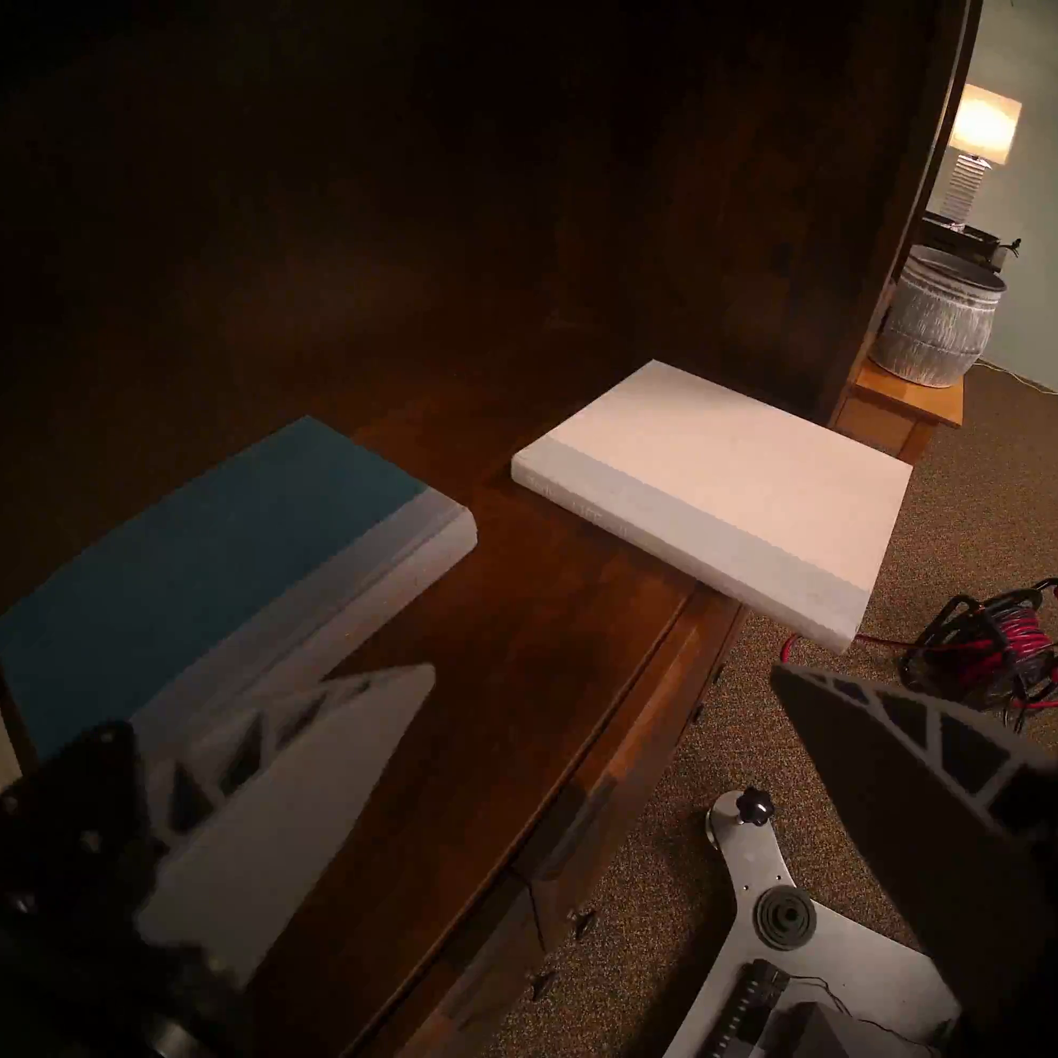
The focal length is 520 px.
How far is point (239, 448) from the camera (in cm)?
31.3
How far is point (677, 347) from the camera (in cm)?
50.5
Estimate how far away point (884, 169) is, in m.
0.32
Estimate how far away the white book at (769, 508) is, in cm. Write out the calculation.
True size ≈ 23.6 cm
Endpoints: (573, 415), (881, 561)
Apparent size = sqrt((881 - 573)^2 + (561 - 415)^2) = 341 px
Depth = focal length * true size / apparent size = 520 * 23.6 / 341 = 36.0 cm
